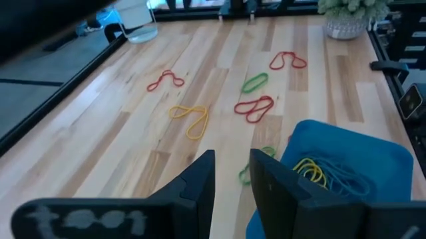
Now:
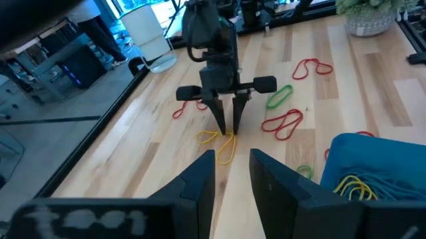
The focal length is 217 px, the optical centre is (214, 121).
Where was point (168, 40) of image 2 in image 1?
[151, 11]
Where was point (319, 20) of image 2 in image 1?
[301, 17]
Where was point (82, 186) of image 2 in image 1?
[43, 146]
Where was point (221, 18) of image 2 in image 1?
out of view
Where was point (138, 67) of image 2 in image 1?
[115, 34]
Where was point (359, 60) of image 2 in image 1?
[331, 59]
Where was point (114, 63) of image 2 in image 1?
[87, 28]
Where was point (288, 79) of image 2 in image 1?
[265, 67]
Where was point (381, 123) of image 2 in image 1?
[339, 118]
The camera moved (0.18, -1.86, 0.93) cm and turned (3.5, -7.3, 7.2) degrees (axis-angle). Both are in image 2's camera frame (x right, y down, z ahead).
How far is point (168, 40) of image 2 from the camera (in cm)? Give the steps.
Same point in image 1: (151, 11)
Lens distortion: small
Without the rotation = (151, 11) rotated by (-3.5, 7.3, -7.2) degrees = (170, 37)
Shift in y = 37 − 40 = -3 px, too small to triangulate
Estimated depth ≈ 72.2 cm
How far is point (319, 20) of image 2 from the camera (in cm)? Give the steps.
Same point in image 1: (301, 17)
Lens distortion: small
Without the rotation = (301, 17) rotated by (-3.5, 7.3, -7.2) degrees = (318, 15)
Shift in y = 15 − 20 = -5 px, too small to triangulate
Estimated depth ≈ 63.3 cm
